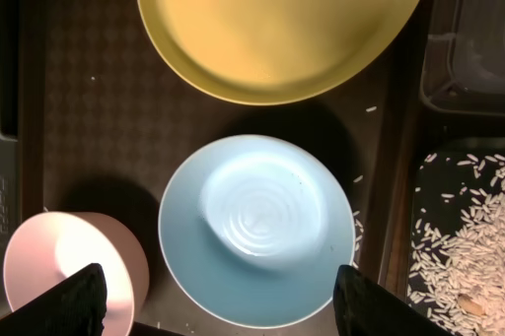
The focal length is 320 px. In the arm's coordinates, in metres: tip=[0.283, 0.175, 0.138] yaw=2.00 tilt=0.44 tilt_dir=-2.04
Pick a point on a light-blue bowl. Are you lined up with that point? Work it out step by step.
Light-blue bowl: at (256, 228)
Going straight down, the gripper lands at: (273, 207)
Error right in the image ~ -0.012 m
Error up in the image ~ -0.016 m
Image right, in the arm's axes = (cos(yaw), sin(yaw)) = (cos(2.00), sin(2.00)) = (-0.416, 0.909)
Image up, in the arm's axes = (-sin(yaw), cos(yaw)) = (-0.909, -0.416)
Move = error right * image right + error up * image up = -0.012 * (-0.416, 0.909) + (-0.016) * (-0.909, -0.416) = (0.020, -0.004) m
Target = tip + move = (0.283, 0.175) + (0.020, -0.004) = (0.303, 0.171) m
Distance to move = sqrt(0.020**2 + (-0.004)**2) = 0.02040 m
Lined up (within 0.02 m)? 0.02040 >= 0.02, so no
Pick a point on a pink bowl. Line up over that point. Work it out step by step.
Pink bowl: at (59, 241)
Going straight down, the gripper lands at: (273, 207)
Error right in the image ~ -0.190 m
Error up in the image ~ -0.043 m
Image right, in the arm's axes = (cos(yaw), sin(yaw)) = (cos(2.00), sin(2.00)) = (-0.416, 0.909)
Image up, in the arm's axes = (-sin(yaw), cos(yaw)) = (-0.909, -0.416)
Move = error right * image right + error up * image up = -0.190 * (-0.416, 0.909) + (-0.043) * (-0.909, -0.416) = (0.118, -0.155) m
Target = tip + move = (0.283, 0.175) + (0.118, -0.155) = (0.401, 0.020) m
Distance to move = sqrt(0.118**2 + (-0.155)**2) = 0.195 m
Lined up already (within 0.02 m)? 0.195 >= 0.02, so no
